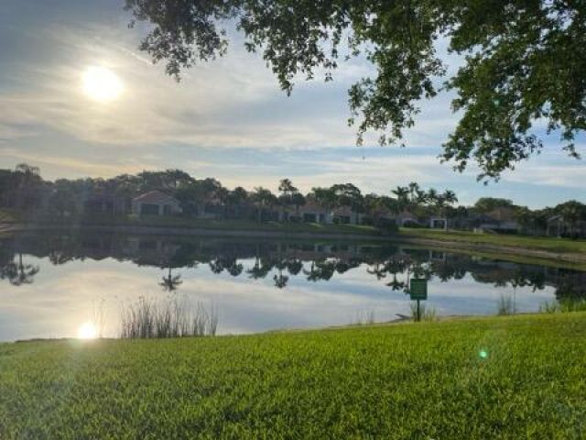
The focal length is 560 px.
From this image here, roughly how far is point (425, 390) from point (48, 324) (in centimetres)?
1526

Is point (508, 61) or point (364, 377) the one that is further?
point (508, 61)

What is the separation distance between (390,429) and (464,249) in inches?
2672

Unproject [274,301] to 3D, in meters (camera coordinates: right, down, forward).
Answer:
(-0.83, 3.59, 24.91)

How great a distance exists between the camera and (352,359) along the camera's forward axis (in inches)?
284

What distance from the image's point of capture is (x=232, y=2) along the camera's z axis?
8.16 m

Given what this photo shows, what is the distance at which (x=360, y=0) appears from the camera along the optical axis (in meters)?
8.07

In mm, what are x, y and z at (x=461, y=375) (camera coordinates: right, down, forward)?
(1883, 1730, 6273)

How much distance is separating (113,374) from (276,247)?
53399mm

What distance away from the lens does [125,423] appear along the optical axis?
494 cm

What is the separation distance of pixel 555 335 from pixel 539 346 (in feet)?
5.14

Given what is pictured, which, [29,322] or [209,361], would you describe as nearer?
[209,361]

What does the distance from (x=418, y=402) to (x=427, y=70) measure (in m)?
7.79

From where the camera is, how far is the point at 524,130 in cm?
1267

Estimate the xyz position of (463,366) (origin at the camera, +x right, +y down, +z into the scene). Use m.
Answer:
(2.04, 1.75, 6.73)

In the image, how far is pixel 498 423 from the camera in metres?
4.85

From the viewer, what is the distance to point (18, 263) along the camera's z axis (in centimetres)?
3403

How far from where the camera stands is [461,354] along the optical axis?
24.4 feet

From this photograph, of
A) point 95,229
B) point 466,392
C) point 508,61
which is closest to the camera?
point 466,392

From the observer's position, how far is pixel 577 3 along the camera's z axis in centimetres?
945

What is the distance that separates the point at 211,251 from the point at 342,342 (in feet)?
136

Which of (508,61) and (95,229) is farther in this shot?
(95,229)

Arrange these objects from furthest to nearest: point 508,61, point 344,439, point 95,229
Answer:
point 95,229 → point 508,61 → point 344,439
